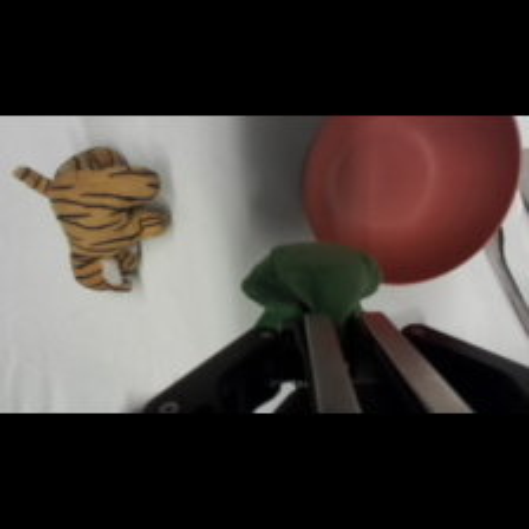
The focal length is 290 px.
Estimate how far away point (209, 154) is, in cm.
28.5
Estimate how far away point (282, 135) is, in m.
0.280
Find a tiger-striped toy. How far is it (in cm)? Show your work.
Position in the image: (95, 197)
Opposite edges: (66, 234), (158, 179)
Apparent span = √((158 − 66)² + (234 − 179)²) = 107 px
Actual span ≈ 9.0 cm
Depth = focal length × actual span / apparent span = 290 × 9.0 / 107 = 24.4 cm
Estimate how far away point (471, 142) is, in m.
0.257
